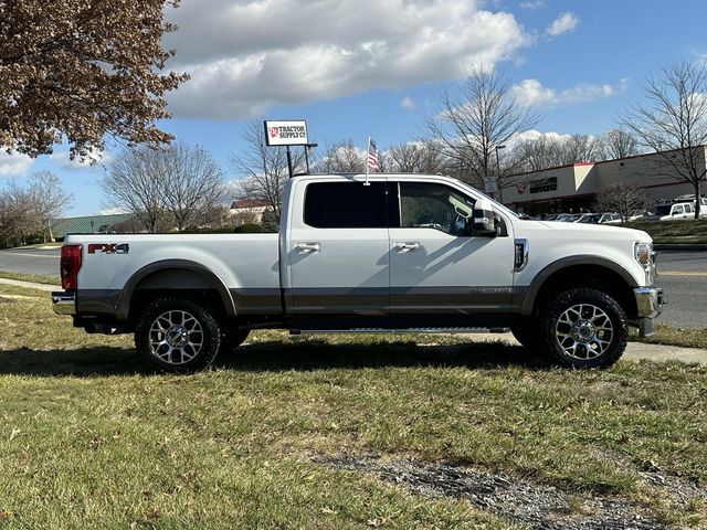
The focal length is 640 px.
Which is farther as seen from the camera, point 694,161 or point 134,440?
point 694,161

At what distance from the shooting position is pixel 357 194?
643 centimetres

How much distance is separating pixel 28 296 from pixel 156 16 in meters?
7.82

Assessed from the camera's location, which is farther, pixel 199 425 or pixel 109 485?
pixel 199 425

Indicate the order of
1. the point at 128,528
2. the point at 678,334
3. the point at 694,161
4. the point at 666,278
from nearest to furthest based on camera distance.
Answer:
the point at 128,528 < the point at 678,334 < the point at 666,278 < the point at 694,161

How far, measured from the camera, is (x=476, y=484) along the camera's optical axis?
3.64 meters

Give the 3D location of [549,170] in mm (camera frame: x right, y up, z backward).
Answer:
(18409, 8867, -60375)

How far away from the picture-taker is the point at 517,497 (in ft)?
11.3

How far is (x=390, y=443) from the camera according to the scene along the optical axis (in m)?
4.27

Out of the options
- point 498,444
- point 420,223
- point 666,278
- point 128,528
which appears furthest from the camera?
point 666,278

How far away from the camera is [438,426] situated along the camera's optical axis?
179 inches

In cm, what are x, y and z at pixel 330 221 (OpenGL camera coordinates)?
(-22, 43, -638)

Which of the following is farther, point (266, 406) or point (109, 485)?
point (266, 406)

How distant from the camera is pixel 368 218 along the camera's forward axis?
20.9 feet

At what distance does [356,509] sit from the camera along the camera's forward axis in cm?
322

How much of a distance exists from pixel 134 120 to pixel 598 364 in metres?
8.77

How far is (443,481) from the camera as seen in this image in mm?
3680

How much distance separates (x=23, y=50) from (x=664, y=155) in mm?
26997

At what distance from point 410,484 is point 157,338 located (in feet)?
11.8

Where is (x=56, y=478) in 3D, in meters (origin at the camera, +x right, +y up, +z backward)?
(-1.67, -1.20, -3.62)

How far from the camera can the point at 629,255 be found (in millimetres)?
6152

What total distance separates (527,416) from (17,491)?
10.9 ft

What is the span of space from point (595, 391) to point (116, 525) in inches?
153
